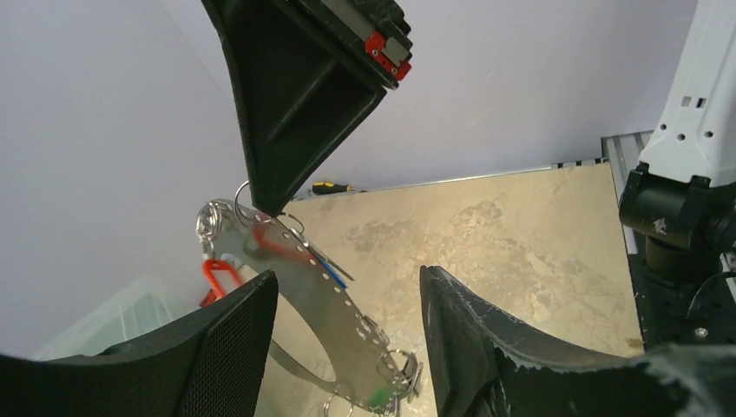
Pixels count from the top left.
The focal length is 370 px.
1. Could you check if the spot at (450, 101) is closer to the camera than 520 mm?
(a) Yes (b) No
(b) No
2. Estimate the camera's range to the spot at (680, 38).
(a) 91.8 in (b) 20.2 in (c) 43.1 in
(b) 20.2 in
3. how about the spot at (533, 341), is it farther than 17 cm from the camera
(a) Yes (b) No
(b) No
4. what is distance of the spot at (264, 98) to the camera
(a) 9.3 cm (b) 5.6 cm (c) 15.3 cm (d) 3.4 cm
(c) 15.3 cm
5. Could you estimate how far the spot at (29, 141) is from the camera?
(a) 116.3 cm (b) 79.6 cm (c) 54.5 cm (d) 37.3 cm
(c) 54.5 cm
